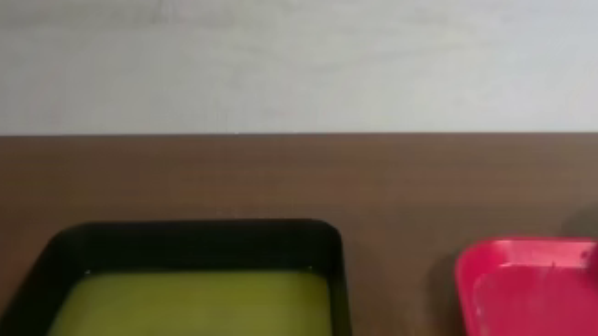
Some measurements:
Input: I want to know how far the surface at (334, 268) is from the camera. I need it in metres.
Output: 0.378 metres
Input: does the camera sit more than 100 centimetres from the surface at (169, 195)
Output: nope
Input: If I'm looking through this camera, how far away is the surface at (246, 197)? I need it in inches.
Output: 20.1 inches
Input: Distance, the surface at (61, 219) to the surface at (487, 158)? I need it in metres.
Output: 0.386 metres
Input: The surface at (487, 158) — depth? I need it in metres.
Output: 0.569 metres
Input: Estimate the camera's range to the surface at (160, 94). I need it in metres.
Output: 0.623 metres
